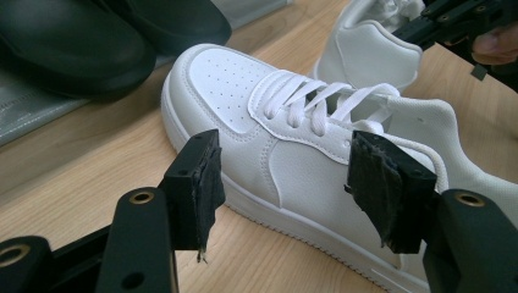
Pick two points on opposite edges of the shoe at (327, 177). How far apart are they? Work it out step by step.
True span ≈ 11.2 cm
Edges: (297, 237), (375, 86)
Span in the image = sqrt((375 - 297)^2 + (237 - 86)^2) = 170 px
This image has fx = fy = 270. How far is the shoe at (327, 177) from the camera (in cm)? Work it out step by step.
Depth = focal length * true span / span in the image = 270 * 11.2 / 170 = 17.8 cm
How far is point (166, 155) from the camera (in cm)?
20.5
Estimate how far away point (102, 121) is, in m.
0.207
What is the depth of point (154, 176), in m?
0.193
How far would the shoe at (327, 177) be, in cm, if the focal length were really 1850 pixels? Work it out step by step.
Depth = focal length * true span / span in the image = 1850 * 11.2 / 170 = 121.9 cm
